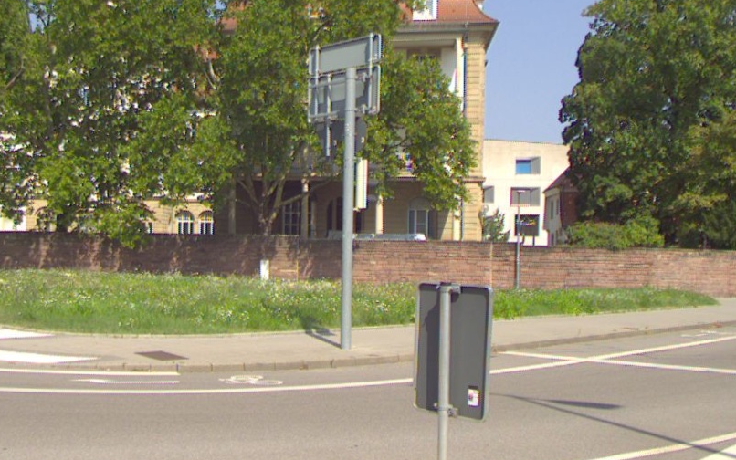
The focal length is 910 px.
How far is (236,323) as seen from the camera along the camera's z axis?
16834 mm

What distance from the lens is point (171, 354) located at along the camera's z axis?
13204mm

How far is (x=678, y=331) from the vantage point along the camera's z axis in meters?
22.9

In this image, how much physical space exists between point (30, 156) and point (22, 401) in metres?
40.2

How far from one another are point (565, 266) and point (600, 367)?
31420 mm

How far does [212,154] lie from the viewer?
4103 cm

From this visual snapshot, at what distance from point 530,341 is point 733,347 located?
3.80 metres

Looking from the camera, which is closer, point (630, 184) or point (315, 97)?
point (315, 97)

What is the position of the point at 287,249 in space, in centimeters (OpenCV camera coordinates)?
(-406, 94, 4460)

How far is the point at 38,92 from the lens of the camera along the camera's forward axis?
139 ft

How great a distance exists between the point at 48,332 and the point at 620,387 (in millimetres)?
8884

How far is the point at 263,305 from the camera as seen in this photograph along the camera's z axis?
18958mm

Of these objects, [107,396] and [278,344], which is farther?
[278,344]

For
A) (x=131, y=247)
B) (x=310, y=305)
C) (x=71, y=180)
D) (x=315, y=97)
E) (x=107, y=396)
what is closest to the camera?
(x=107, y=396)

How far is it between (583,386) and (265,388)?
4.10 metres

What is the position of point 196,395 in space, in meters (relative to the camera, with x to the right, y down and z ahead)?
(-1.88, 1.76, 9.77)

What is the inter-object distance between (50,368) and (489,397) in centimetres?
563

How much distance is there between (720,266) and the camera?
4866cm

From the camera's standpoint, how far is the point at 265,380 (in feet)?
38.3

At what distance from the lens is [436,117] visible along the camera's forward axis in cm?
4393

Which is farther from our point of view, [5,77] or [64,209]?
[64,209]

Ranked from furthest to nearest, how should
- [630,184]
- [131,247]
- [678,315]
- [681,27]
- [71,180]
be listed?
[630,184] → [681,27] → [131,247] → [71,180] → [678,315]

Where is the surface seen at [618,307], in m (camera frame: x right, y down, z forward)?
(7.48, 2.29, 29.58)
